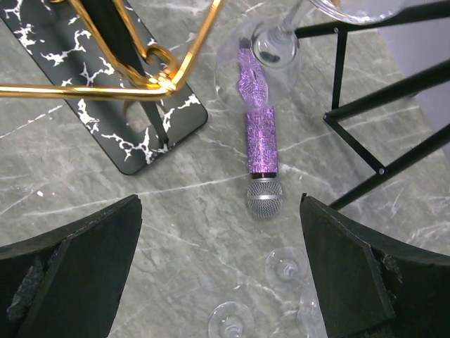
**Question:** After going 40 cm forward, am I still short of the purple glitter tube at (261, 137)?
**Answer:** Nope

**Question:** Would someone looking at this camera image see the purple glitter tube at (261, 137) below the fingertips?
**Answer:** Nope.

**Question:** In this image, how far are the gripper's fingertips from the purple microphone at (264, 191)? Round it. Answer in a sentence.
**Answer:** The distance separating the purple microphone at (264, 191) from the fingertips is 22 cm.

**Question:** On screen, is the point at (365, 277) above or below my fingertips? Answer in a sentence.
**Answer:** The point at (365, 277) appears below the fingertips in the photo.

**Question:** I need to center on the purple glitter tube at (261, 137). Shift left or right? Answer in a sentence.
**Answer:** To grasp the purple glitter tube at (261, 137), the jaws have to slide right.

